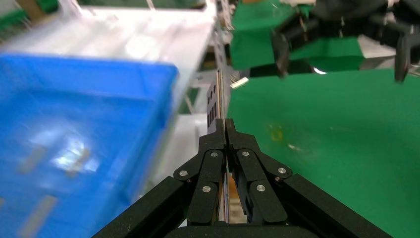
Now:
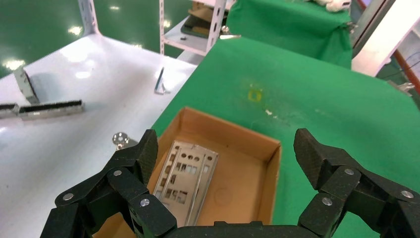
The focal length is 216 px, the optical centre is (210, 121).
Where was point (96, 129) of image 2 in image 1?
hidden
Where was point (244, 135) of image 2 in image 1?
hidden
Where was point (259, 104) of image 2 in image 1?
[282, 141]
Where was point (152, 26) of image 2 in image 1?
hidden
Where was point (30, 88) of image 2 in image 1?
hidden
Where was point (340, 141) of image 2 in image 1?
[359, 151]
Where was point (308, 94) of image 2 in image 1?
[321, 114]
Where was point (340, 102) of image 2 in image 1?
[351, 111]
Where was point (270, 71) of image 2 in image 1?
[282, 104]
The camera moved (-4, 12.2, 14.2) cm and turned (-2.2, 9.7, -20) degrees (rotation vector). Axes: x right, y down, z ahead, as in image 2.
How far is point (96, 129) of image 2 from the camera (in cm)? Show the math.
Same point in image 1: hidden, so can't triangulate
Depth by eye ≈ 50.6 cm
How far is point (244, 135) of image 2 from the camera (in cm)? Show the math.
Same point in image 1: hidden, so can't triangulate
Depth by eye ≈ 36.8 cm
